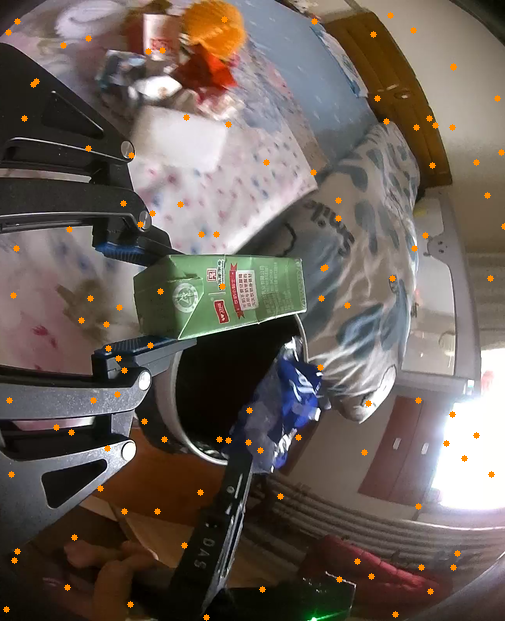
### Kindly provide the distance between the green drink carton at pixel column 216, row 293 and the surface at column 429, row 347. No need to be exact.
It's about 948 millimetres.

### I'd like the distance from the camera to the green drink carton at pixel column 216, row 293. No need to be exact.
Somewhere near 99 millimetres.

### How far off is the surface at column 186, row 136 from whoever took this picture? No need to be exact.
156 millimetres or so.

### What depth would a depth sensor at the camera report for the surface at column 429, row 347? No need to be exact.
Roughly 713 millimetres.

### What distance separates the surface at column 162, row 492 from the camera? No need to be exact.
Around 751 millimetres.

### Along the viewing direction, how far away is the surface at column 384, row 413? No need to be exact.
1244 millimetres from the camera.

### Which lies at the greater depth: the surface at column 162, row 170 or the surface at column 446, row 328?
Looks like the surface at column 446, row 328.

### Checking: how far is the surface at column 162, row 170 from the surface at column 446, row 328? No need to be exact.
That's roughly 1036 millimetres.

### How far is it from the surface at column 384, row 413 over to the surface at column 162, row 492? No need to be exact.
Around 1357 millimetres.

